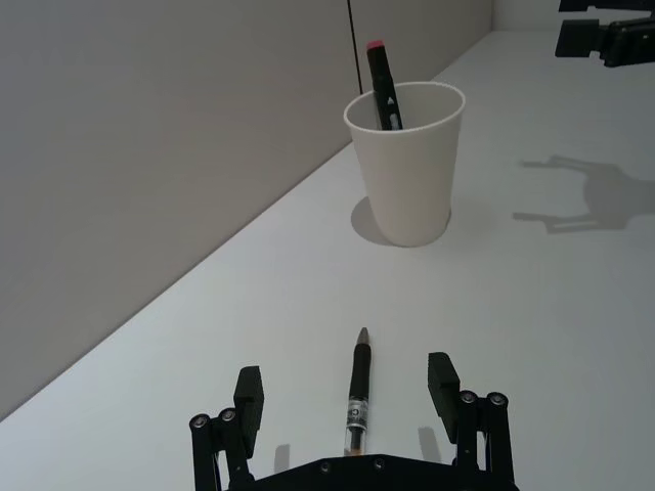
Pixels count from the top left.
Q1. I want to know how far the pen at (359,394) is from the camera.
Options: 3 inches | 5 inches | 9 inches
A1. 9 inches

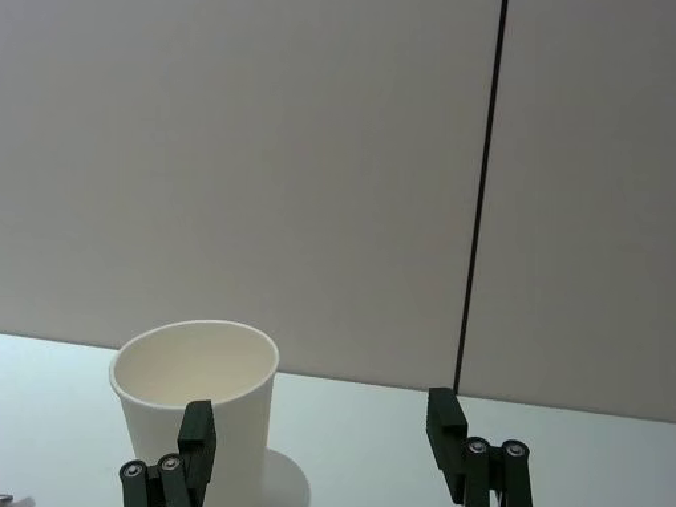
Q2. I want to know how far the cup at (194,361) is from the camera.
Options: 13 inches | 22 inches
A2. 13 inches

